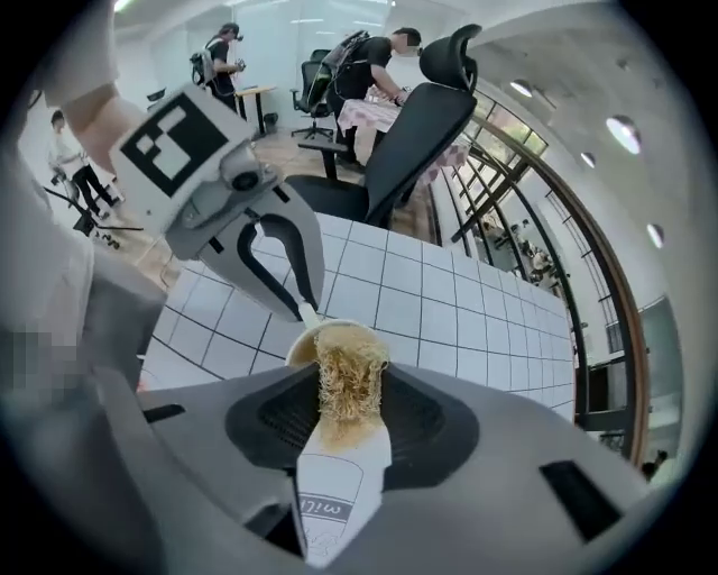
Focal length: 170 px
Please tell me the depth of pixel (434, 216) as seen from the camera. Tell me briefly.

Estimated at 1.497 m.

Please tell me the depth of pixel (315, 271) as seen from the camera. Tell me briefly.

Estimated at 0.145 m.

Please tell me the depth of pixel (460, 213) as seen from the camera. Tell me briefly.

Estimated at 1.368 m.

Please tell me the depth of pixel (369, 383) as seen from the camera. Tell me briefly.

Estimated at 0.089 m.

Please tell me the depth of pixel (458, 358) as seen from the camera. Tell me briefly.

Estimated at 0.224 m.

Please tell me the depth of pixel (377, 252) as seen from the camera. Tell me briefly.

Estimated at 0.284 m.

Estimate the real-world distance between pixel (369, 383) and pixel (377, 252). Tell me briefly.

About 0.226 m.

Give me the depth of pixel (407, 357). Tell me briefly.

0.214 m from the camera.

